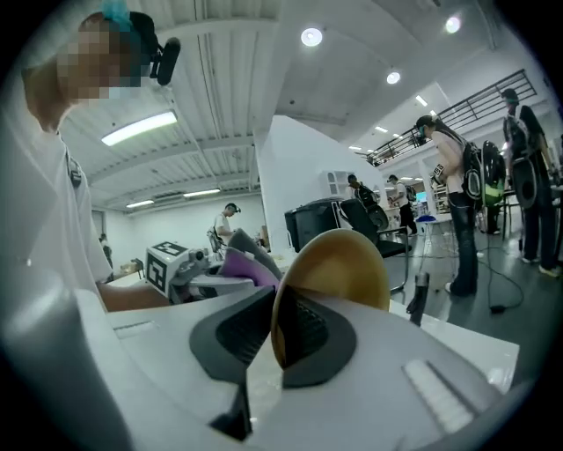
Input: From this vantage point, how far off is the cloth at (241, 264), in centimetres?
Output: roughly 19.6 centimetres
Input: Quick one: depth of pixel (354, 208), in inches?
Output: roughly 46.3 inches
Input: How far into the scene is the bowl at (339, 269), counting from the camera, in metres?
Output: roughly 0.127 metres
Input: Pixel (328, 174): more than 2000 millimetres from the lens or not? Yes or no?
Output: yes
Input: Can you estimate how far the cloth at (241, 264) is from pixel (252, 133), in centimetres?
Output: roughly 282.0 centimetres
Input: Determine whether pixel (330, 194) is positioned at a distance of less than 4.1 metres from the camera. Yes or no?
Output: yes
